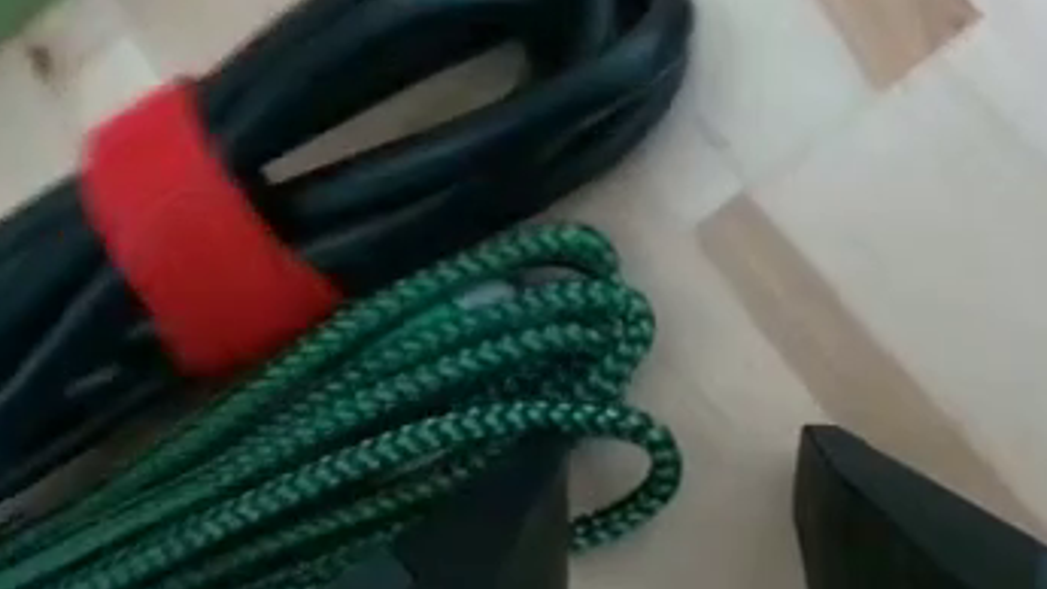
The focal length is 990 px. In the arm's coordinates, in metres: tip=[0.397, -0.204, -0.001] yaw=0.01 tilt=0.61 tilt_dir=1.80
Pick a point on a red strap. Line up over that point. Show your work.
Red strap: pixel (229, 289)
Going straight down, the gripper lands at: (695, 472)
Offset right in the picture ≈ -0.045 m
Offset up in the picture ≈ 0.017 m
Picture right, in the arm's axes = (cos(yaw), sin(yaw)) = (cos(0.01), sin(0.01)) = (1.000, 0.010)
Picture up, in the arm's axes = (-sin(yaw), cos(yaw)) = (-0.010, 1.000)
Move = offset right × picture right + offset up × picture up = -0.045 × (1.000, 0.010) + 0.017 × (-0.010, 1.000) = (-0.045, 0.017) m
Goal = tip + move = (0.397, -0.204) + (-0.045, 0.017) = (0.352, -0.187) m
Length of the move = √((-0.045)² + 0.017²) = 0.048 m
Already lined up (within 0.02 m)? 0.048 ≥ 0.02, so no
